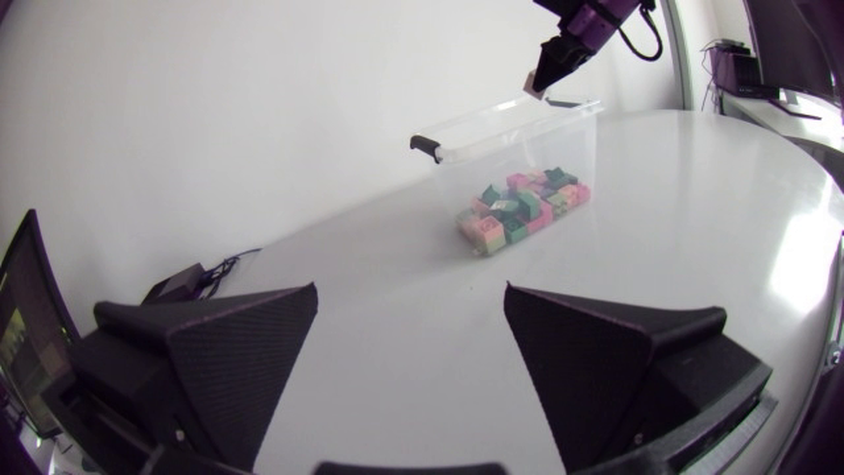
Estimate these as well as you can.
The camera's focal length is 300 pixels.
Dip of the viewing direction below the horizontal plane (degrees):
30
